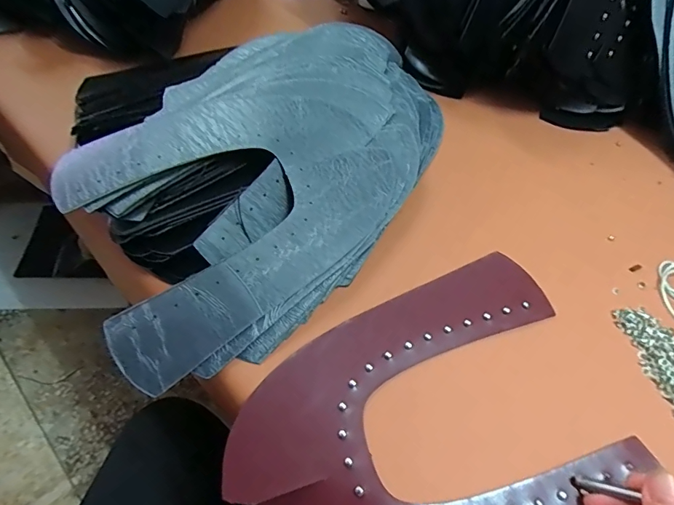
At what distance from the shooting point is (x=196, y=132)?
35.8cm

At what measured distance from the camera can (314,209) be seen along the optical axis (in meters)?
0.346

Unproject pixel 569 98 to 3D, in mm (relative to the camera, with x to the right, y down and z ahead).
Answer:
(244, -162, 444)

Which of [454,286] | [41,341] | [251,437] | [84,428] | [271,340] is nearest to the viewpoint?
[251,437]

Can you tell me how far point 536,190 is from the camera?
40.0cm

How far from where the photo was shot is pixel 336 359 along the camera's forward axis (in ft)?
0.995

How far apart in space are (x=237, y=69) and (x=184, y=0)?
0.392ft

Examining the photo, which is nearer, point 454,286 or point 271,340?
point 271,340

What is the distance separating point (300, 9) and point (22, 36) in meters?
0.358

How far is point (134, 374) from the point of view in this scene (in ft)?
1.004

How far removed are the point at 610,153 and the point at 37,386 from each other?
1213 millimetres

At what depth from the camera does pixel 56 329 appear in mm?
1110

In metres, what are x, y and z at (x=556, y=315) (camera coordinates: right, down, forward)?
(0.172, 0.049, 0.331)

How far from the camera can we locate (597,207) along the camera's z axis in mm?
394

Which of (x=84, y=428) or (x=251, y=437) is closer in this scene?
(x=251, y=437)

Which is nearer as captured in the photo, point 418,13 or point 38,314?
point 418,13

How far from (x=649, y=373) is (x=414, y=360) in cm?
17.0

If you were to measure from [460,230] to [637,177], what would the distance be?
0.662 feet

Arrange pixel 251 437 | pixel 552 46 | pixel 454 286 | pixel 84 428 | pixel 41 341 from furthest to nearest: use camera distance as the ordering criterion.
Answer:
pixel 41 341, pixel 84 428, pixel 552 46, pixel 454 286, pixel 251 437

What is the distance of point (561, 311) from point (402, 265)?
0.129 m

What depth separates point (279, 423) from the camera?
28.0 cm

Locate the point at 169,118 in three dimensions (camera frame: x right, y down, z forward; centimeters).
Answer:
(-14.9, -11.9, 37.7)

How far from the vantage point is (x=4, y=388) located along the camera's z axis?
0.996 metres
